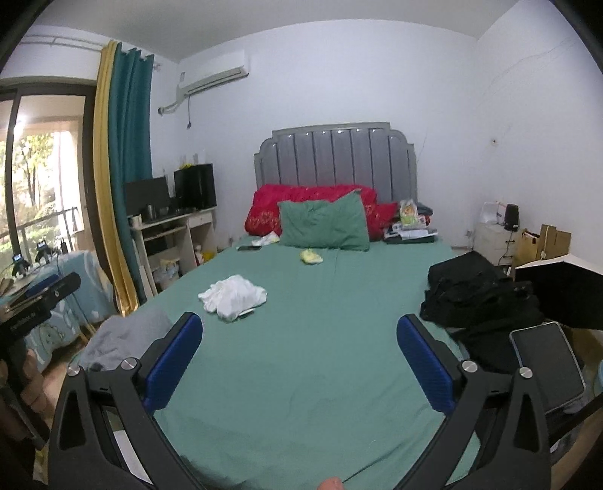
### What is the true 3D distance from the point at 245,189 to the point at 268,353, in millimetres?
1803 millimetres

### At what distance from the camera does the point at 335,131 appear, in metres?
1.728 metres

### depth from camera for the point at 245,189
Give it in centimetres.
209.9 centimetres

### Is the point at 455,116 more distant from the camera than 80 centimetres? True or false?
True

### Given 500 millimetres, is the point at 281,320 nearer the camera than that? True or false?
False

